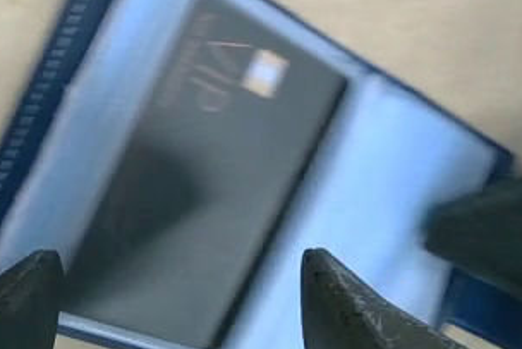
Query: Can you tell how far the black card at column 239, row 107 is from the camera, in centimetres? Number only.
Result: 17.3
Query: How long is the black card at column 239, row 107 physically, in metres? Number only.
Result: 0.086
